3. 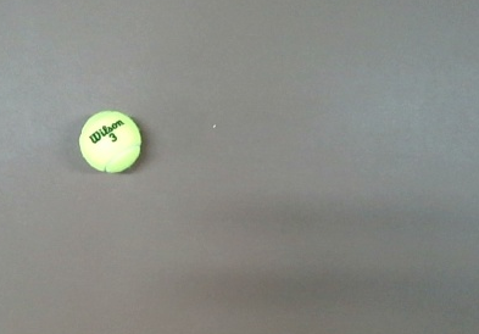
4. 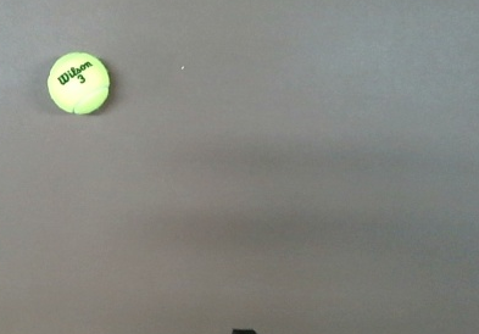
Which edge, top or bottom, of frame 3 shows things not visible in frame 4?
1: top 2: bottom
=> 1
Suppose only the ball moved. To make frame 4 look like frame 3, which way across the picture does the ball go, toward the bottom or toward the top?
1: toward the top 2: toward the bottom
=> 2
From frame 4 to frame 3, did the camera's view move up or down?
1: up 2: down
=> 1
